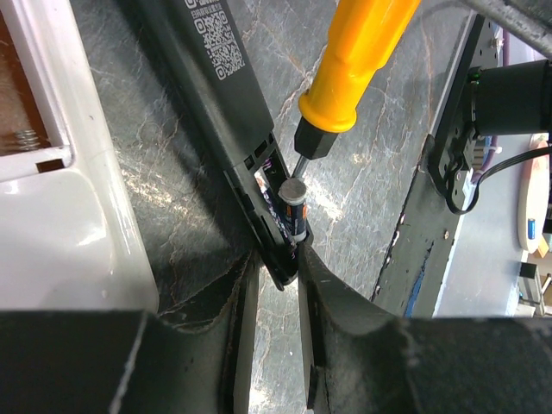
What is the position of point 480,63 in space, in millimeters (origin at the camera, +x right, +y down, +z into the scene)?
(199, -144, 334)

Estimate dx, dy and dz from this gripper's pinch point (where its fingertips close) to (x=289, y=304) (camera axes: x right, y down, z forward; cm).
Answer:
(0.6, 3.1, 2.6)

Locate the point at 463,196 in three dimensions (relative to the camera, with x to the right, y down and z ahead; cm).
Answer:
(18.0, -1.1, 33.1)

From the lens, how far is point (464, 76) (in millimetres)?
309

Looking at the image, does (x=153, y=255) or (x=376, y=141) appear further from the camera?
(x=376, y=141)

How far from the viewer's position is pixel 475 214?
398 mm

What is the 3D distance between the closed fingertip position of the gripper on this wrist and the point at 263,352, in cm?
5.4

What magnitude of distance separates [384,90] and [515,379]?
22.2cm

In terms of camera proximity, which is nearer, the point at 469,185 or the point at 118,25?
the point at 118,25

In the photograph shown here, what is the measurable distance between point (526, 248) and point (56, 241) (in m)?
0.73

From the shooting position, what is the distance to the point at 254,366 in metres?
0.16

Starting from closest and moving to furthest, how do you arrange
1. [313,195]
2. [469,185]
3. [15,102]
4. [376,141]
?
[15,102] < [313,195] < [376,141] < [469,185]

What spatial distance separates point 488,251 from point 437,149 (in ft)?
0.84

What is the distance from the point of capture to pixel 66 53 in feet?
0.27

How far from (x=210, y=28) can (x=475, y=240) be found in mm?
408

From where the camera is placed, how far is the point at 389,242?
25.0 cm

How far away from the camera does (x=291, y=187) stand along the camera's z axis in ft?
0.45

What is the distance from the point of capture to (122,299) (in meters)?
0.09

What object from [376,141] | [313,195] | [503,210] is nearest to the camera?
[313,195]

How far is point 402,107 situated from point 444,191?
0.10m

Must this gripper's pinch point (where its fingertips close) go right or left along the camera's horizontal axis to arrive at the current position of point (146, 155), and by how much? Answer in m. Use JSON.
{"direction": "left", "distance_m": 0.044}

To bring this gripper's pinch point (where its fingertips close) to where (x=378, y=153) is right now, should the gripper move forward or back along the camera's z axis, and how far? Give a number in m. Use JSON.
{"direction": "forward", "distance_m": 0.077}

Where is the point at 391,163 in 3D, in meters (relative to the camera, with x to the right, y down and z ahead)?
(0.078, -0.032, 0.241)

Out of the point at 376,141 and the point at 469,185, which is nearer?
the point at 376,141

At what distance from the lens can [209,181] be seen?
0.438ft

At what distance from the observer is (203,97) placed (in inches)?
4.32

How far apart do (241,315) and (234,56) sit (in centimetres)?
8.6
